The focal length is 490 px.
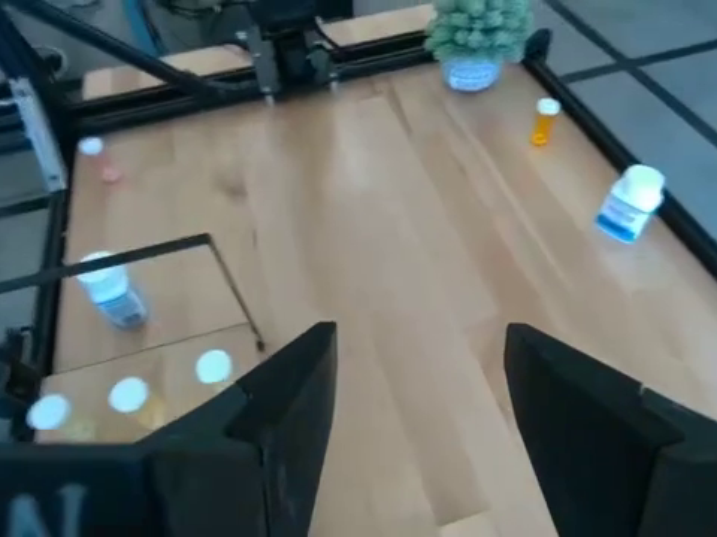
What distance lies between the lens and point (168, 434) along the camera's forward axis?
0.201 ft

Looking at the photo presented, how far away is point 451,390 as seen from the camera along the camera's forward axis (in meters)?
0.469

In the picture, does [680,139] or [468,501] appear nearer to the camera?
[468,501]

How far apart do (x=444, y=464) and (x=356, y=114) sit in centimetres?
52.0

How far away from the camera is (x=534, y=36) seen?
760 mm

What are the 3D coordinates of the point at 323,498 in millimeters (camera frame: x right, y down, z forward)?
(-30, 200, 419)

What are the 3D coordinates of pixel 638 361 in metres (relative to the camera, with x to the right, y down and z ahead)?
(0.281, 0.093, 0.468)

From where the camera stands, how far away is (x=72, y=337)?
0.540 m

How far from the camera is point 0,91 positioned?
84.62 inches

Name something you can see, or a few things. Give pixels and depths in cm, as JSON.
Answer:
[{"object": "green plant ball", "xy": [483, 32], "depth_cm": 65.3}, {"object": "white bottle", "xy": [632, 202], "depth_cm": 51.8}, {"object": "orange bottle", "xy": [544, 123], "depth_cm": 63.5}]

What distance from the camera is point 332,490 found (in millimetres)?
424

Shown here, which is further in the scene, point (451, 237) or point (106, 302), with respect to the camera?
point (451, 237)

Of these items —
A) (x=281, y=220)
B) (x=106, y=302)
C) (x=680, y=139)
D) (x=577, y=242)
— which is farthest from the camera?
(x=680, y=139)

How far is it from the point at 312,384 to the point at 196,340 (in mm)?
421

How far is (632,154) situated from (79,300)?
0.717 m

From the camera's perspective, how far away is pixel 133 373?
45.5 centimetres

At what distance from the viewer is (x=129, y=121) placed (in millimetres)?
751

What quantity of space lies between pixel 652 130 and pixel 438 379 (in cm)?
195.1
